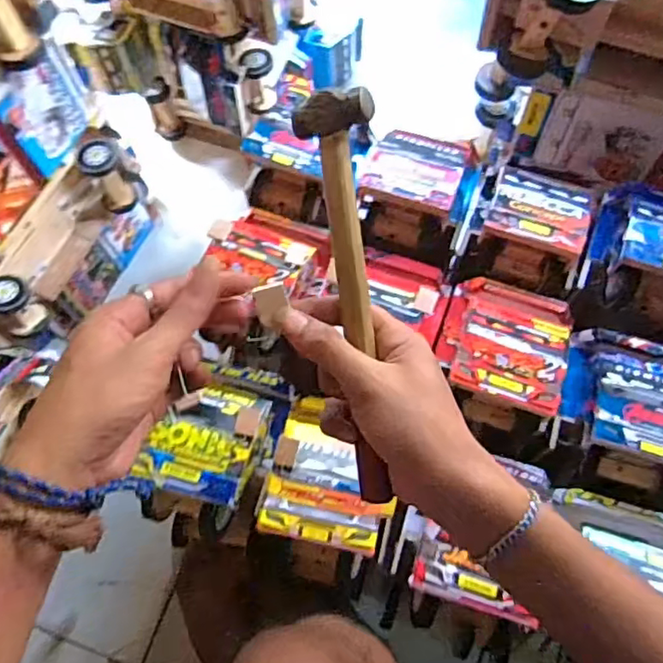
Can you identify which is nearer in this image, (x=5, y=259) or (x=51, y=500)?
(x=51, y=500)

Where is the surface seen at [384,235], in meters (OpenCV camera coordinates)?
(0.060, -0.108, 0.685)

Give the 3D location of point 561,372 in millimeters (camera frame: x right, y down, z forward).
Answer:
(215, 38, 565)

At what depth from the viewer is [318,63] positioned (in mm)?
1008

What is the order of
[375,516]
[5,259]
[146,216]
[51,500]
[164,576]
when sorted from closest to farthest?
[51,500] < [375,516] < [5,259] < [164,576] < [146,216]

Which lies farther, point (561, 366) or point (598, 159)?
point (598, 159)

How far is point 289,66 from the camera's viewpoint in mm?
982

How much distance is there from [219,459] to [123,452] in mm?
213

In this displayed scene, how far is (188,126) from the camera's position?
3.431ft

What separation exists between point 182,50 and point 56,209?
284 millimetres

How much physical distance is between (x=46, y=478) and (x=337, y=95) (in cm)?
24.7

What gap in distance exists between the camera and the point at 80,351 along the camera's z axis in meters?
0.324

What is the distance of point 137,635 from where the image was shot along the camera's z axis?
803 mm

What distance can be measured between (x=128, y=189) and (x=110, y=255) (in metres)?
0.126

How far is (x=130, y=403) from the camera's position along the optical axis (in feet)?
1.023

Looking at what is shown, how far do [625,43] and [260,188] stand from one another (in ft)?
1.384

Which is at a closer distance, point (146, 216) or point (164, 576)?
point (164, 576)

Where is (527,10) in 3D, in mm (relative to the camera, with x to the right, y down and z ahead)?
(205, -336, 634)

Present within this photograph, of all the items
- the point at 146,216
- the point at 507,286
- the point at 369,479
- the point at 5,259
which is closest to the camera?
the point at 369,479

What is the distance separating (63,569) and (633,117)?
0.900 metres

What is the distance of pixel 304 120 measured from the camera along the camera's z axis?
0.340 m

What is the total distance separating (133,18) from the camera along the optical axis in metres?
0.848

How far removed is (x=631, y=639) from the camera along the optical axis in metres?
0.315
